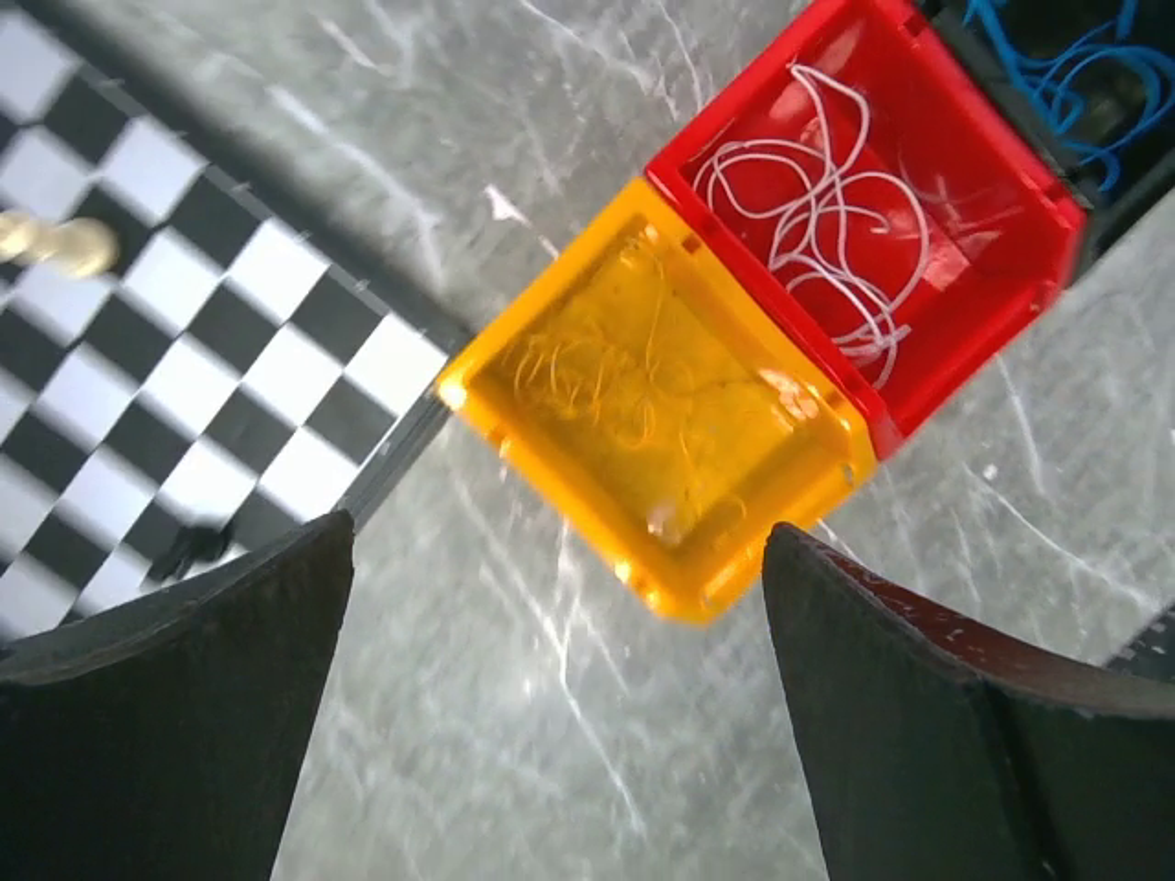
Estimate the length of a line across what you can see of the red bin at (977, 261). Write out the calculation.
Actual size ≈ 12.0 cm
Edge pixels: (761, 304), (993, 110)
Size in pixels = √((993 - 761)² + (304 - 110)²) = 302 px
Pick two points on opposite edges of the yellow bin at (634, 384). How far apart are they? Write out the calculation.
Actual size ≈ 11.7 cm
Edge pixels: (564, 513), (765, 315)
Size in pixels = √((765 - 564)² + (513 - 315)²) = 282 px
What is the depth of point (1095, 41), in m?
0.350
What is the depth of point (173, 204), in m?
0.334
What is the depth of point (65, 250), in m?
0.313
